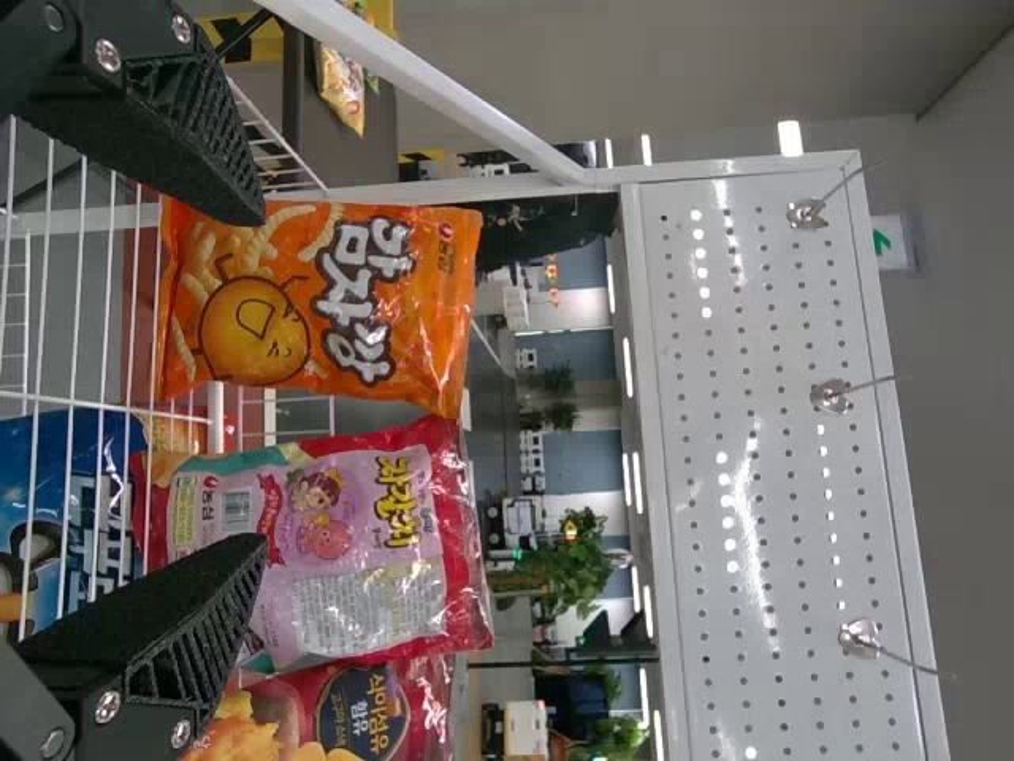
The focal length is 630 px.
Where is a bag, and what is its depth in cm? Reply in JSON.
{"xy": [336, 297], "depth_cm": 44.2}
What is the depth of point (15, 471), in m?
0.421
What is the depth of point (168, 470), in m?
0.416
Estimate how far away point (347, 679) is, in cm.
42.1
